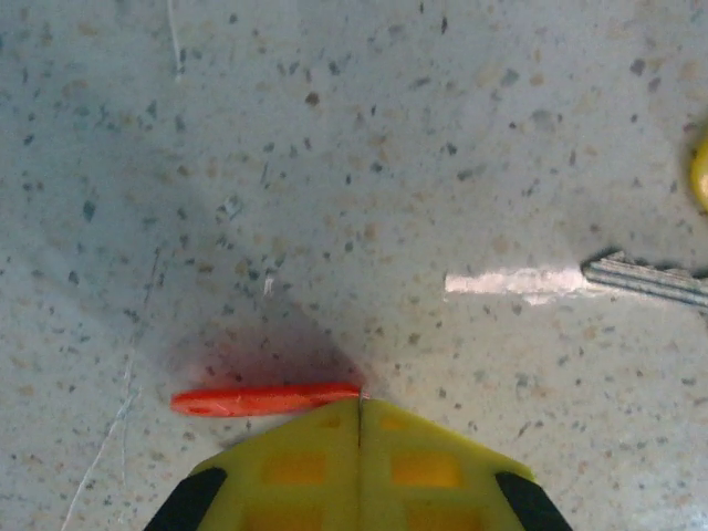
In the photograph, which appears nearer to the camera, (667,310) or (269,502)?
(269,502)

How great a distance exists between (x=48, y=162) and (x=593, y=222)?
112 mm

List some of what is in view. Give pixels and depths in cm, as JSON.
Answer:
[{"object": "red key", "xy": [267, 399], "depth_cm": 11.0}, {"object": "bare metal key blade", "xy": [647, 278], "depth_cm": 9.1}]

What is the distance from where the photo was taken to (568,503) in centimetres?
12.5

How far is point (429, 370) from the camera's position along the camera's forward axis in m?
0.106

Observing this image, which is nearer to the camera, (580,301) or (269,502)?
(269,502)

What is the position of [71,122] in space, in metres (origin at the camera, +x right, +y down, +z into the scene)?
(-0.056, -0.028, 0.084)

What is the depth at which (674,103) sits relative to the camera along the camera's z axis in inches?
3.00

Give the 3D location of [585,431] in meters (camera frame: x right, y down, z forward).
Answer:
(0.061, 0.044, 0.112)

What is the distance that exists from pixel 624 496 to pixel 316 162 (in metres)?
0.126

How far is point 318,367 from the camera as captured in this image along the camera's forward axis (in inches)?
4.22

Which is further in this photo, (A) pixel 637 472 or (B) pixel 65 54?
(A) pixel 637 472

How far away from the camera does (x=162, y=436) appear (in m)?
0.122

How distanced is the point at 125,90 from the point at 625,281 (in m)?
0.108

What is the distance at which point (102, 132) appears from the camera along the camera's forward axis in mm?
85

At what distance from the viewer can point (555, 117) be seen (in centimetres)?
7.8

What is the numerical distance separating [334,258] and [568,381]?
0.065m

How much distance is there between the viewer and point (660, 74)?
0.074 metres
